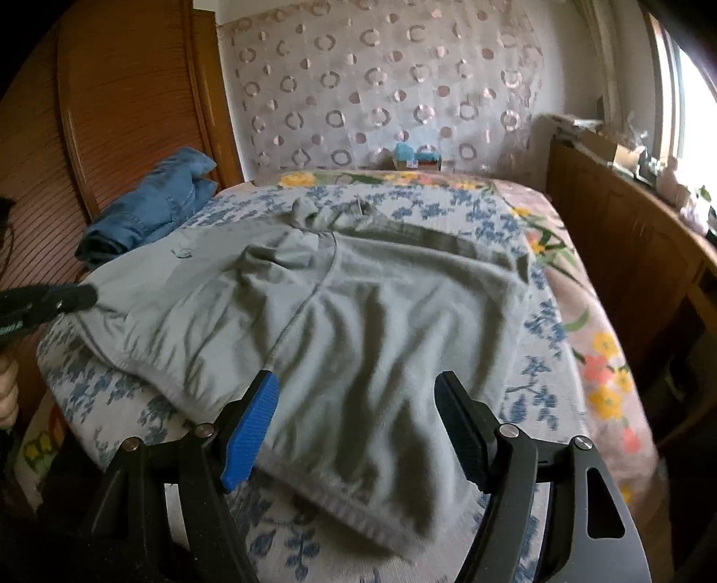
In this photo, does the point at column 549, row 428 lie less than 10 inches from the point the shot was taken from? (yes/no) Yes
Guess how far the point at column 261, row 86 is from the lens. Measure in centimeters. Approximately 153.9 centimeters.
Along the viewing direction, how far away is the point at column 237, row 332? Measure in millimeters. The camera is 208 millimeters from the point at column 237, row 332.
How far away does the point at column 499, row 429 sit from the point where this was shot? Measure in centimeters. 7.3 centimeters or so.
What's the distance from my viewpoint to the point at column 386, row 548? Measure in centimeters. Depth: 10.2 centimeters.
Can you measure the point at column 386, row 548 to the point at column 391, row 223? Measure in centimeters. The distance is about 28.4 centimeters.
